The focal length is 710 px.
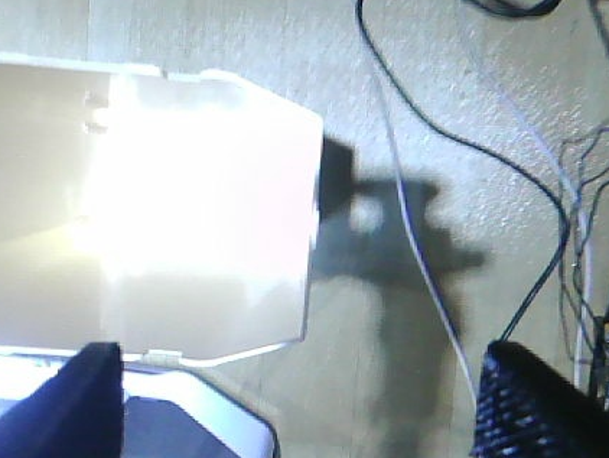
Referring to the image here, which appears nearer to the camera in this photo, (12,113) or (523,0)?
(12,113)

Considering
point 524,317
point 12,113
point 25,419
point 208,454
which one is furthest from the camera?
point 524,317

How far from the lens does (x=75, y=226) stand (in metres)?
0.818

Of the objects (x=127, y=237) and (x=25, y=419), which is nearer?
(x=25, y=419)

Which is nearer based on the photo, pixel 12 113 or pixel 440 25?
pixel 12 113

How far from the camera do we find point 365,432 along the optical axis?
93.9cm

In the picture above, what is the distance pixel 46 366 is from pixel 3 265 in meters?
0.190

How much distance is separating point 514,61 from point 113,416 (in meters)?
0.850

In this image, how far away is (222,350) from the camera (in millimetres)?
500

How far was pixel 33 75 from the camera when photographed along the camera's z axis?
19.36 inches

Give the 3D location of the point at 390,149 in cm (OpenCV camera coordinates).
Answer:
(11.1, -10.2, 90.9)

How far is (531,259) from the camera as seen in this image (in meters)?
0.908

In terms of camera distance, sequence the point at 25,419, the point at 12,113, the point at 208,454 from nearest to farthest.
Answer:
1. the point at 25,419
2. the point at 12,113
3. the point at 208,454

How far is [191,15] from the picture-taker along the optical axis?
0.888 metres

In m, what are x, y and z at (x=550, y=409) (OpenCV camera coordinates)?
(0.032, 0.023, 0.094)

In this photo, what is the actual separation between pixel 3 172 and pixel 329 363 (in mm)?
471

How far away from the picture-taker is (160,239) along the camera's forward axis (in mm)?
799

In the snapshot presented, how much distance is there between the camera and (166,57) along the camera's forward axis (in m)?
0.897

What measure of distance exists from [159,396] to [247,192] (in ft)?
0.912

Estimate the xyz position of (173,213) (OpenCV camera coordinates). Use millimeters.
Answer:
(-146, -18, 808)

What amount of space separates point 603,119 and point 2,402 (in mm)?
778

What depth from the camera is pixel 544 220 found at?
2.965ft

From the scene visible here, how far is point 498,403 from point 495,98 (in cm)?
82.8
